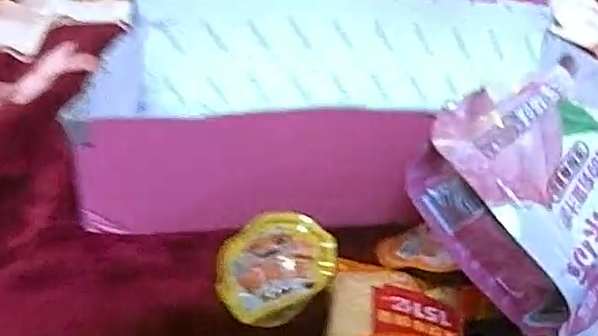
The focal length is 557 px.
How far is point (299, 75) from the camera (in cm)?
34.6
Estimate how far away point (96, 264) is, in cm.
17.5
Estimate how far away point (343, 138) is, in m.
0.194
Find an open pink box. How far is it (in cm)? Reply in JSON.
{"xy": [244, 165], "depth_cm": 19.4}
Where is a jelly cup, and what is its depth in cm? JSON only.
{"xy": [276, 264], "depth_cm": 16.8}
